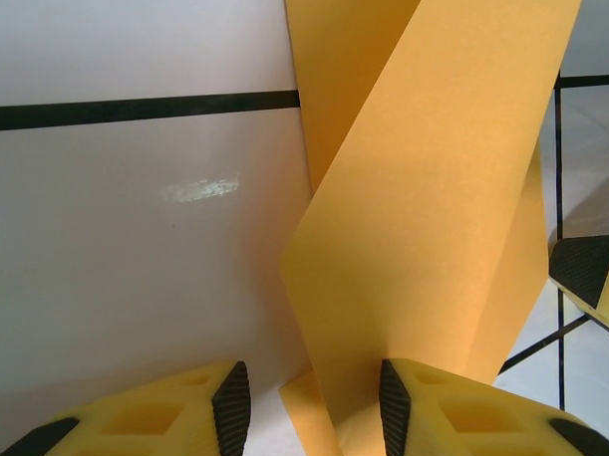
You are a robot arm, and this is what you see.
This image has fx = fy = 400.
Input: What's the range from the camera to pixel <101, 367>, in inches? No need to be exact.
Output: 3 inches.
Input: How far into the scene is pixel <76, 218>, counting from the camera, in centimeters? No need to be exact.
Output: 7 centimeters.
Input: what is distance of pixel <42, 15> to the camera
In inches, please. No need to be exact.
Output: 3 inches.
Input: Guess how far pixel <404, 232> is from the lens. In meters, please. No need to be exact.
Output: 0.09 meters.
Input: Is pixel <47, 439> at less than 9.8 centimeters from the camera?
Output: Yes.
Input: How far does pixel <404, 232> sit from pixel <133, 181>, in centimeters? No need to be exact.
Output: 6 centimeters.
